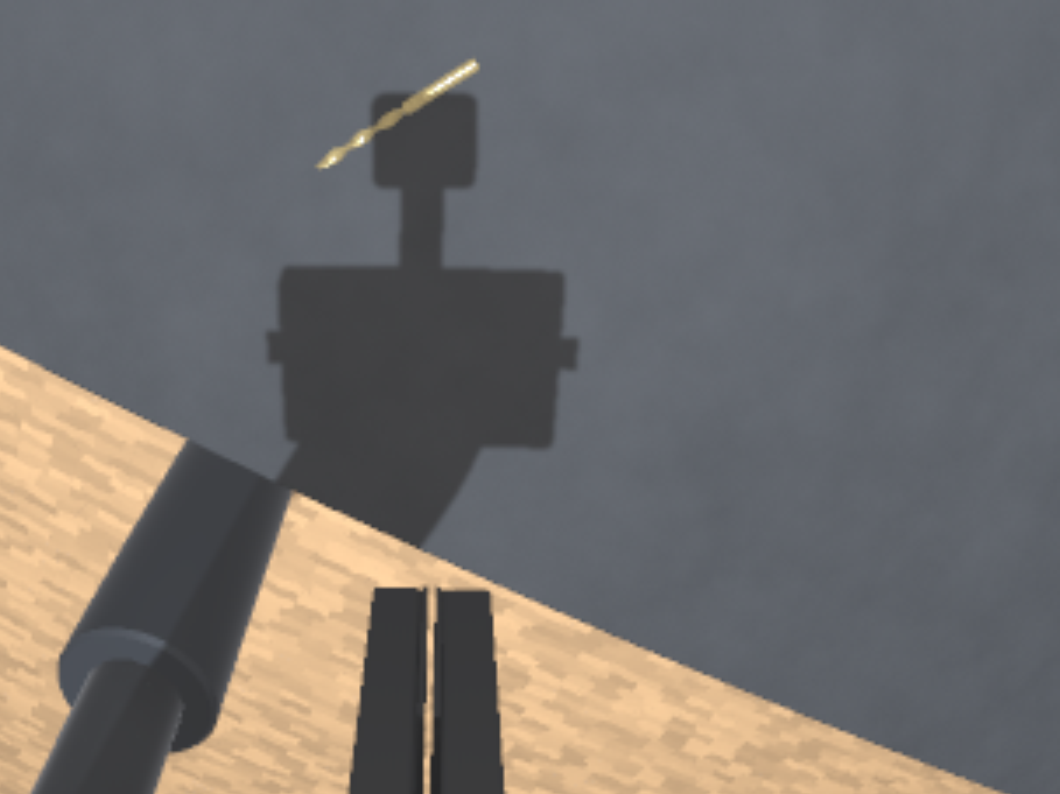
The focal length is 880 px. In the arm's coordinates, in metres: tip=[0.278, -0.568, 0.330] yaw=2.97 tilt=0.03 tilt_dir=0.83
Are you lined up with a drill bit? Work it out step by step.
Drill bit: pixel (407, 106)
Going straight down, the gripper lands at: (450, 212)
Offset right in the image ~ -0.016 m
Offset up in the image ~ 0.042 m
Image right, in the arm's axes = (cos(yaw), sin(yaw)) = (cos(2.97), sin(2.97)) = (-0.985, 0.171)
Image up, in the arm's axes = (-sin(yaw), cos(yaw)) = (-0.171, -0.985)
Move = offset right * image right + offset up * image up = -0.016 * (-0.985, 0.171) + 0.042 * (-0.171, -0.985) = (0.009, -0.044) m
Goal = tip + move = (0.278, -0.568) + (0.009, -0.044) = (0.287, -0.612) m
Distance to move = sqrt(0.009**2 + (-0.044)**2) = 0.045 m
Lined up (within 0.02 m)? 0.045 >= 0.02, so no
